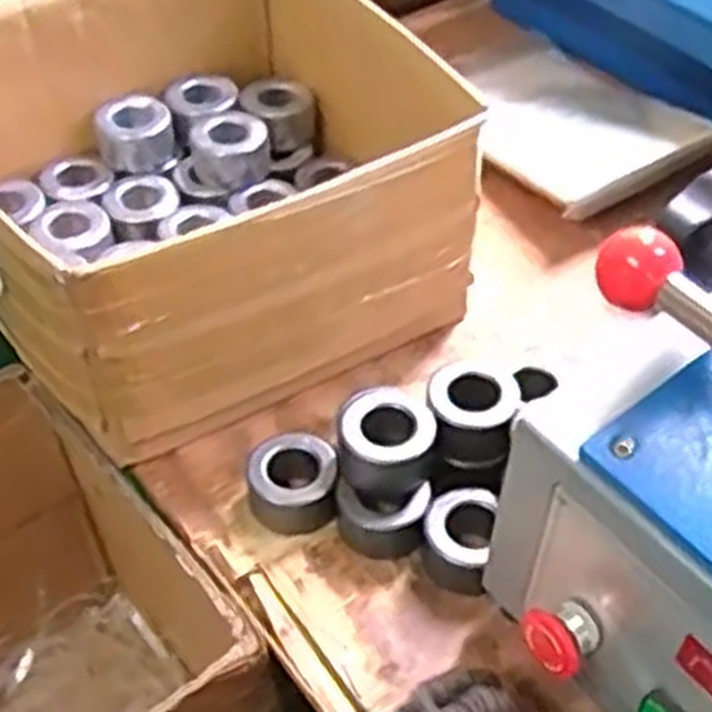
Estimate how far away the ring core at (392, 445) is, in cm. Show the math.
Endpoints: (386, 387), (386, 502)
Real size ≈ 7.5 cm
Size in the image = 502 − 387 = 115 px
Focal length ≈ 1020 px
Distance = focal length × real size / size in the image = 1020 × 7.5 / 115 = 66.5 cm
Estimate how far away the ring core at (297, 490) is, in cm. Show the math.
Endpoints: (291, 432), (291, 535)
Real size ≈ 7.0 cm
Size in the image = 535 − 432 = 103 px
Distance = focal length × real size / size in the image = 1020 × 7.0 / 103 = 69.3 cm
